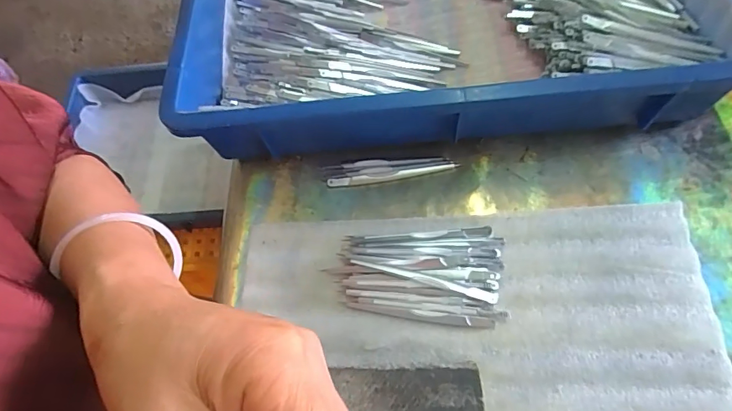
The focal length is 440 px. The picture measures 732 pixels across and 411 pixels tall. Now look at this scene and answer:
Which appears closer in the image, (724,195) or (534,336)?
(534,336)

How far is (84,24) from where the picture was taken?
1363mm

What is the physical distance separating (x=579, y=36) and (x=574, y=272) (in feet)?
0.595

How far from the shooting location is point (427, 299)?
0.309m

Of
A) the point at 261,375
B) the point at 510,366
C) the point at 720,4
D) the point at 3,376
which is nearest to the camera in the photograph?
the point at 261,375

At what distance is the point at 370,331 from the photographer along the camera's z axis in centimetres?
31.0

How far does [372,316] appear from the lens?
31.3cm

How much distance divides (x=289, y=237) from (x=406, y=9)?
0.251m

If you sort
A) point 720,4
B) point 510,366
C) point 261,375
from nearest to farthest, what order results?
point 261,375 < point 510,366 < point 720,4

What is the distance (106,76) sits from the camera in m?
0.748

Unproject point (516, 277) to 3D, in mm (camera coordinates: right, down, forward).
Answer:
(108, 51, 316)

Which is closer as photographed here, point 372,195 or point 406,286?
point 406,286

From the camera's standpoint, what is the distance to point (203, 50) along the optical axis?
1.334 ft

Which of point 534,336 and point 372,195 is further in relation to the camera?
point 372,195

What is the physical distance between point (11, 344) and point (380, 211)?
23.9 cm

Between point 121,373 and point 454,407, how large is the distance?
0.528 feet

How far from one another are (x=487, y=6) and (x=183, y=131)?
0.986 ft

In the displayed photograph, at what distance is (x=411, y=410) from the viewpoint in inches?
9.23

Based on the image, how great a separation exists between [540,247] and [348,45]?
241 millimetres

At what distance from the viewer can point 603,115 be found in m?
0.339

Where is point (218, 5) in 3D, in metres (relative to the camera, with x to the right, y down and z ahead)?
(-0.147, -0.200, 0.442)

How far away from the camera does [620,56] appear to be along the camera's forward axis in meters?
0.324

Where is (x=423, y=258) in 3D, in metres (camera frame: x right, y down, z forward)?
(0.041, 0.038, 0.316)
